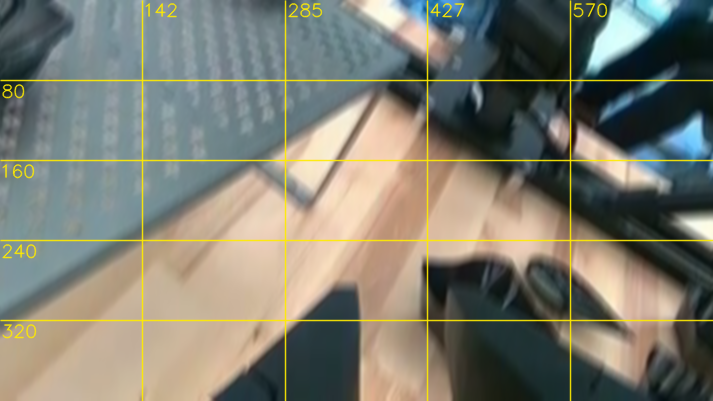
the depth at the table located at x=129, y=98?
10.5 inches.
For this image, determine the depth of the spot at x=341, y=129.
22.1 inches.
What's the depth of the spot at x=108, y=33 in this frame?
11.4 inches.
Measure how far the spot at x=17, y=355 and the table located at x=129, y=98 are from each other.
5.6 inches.
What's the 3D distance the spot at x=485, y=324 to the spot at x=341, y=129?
18.8 inches.
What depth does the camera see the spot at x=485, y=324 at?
3.5 inches.
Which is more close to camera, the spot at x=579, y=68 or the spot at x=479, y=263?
The spot at x=479, y=263.
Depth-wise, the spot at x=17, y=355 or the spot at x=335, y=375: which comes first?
The spot at x=335, y=375.
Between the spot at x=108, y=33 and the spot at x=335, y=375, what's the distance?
10.2 inches.
